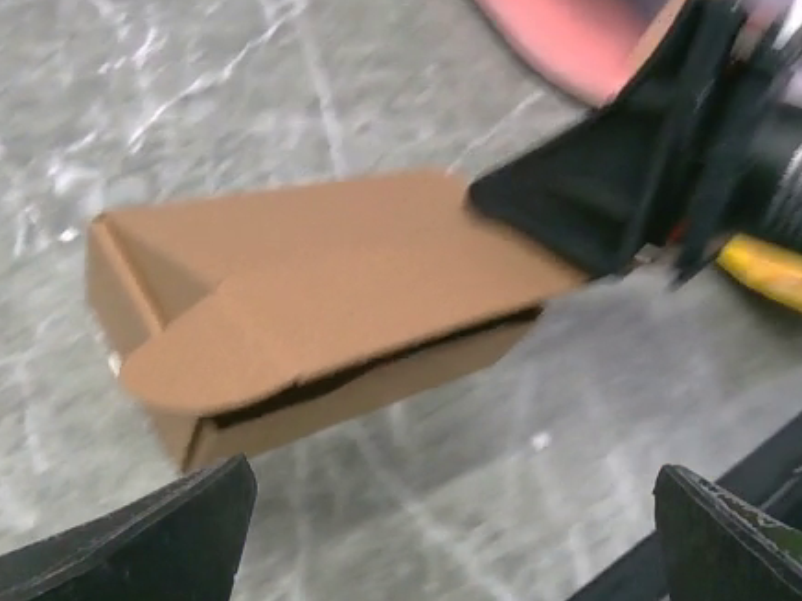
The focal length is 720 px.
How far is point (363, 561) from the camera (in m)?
0.30
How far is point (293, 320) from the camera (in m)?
0.22
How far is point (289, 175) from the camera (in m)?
0.40
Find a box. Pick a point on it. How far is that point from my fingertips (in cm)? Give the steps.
Where the fingertips would meet: at (450, 478), depth ≈ 14.9 cm
Box: at (267, 318), depth ≈ 21.9 cm
Ahead = object depth − fingertip depth = 21.9 − 14.9 = 7.0 cm
Right of the fingertips ≈ -5.9 cm
Down from the fingertips ≈ -4.0 cm
Distance = √(ahead² + right² + down²) = √(7.0² + (-5.9)² + (-4.0)²) = 10.0 cm
